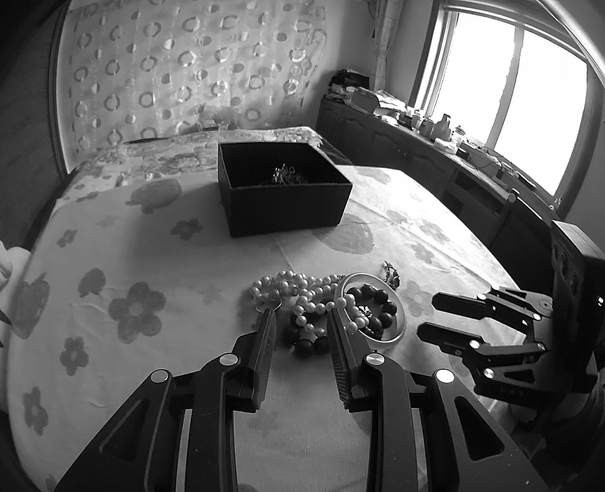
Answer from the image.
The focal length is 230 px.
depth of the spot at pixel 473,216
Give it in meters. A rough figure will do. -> It's roughly 1.15 m from the lens.
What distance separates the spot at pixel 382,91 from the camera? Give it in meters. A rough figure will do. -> Its depth is about 1.56 m.
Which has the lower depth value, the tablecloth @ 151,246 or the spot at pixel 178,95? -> The tablecloth @ 151,246 sits closer.
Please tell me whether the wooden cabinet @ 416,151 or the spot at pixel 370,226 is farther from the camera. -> The wooden cabinet @ 416,151 lies farther out.
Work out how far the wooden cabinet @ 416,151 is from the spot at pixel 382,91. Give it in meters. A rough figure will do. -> It comes to 0.84 m.
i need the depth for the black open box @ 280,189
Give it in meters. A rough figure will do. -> Its depth is about 0.20 m.
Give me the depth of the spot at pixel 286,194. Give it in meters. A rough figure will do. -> Estimated at 0.21 m.
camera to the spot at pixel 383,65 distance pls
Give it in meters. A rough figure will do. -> I'd estimate 1.47 m.
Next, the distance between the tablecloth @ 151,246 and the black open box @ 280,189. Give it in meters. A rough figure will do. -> My estimate is 0.14 m.
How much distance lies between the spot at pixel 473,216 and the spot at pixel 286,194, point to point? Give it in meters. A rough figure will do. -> About 1.45 m.
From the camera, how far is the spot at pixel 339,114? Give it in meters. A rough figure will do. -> Estimated at 1.78 m.
